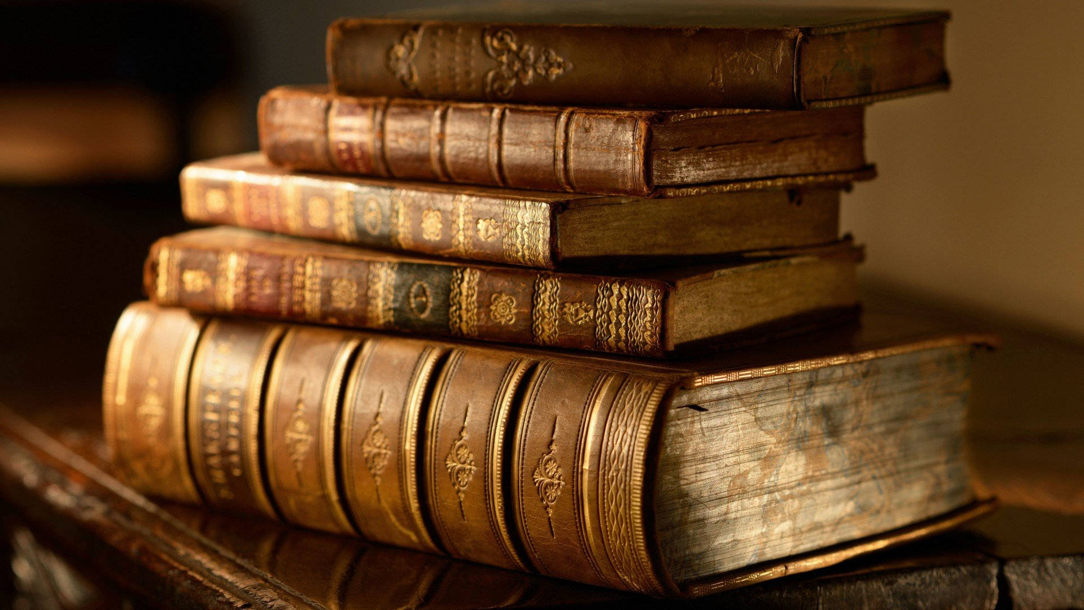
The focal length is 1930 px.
In this image, is the book spine located at (413, 442) narrower than 49 mm? Reply YES or NO.
Answer:
NO
Whats the length of the floral gold ornament located at (550, 478)
Tell me briefly.
Answer:
around 44 mm
How long is the old book located at (571, 446) please? Answer in a sentence.
Answer:
I'd say 331 mm.
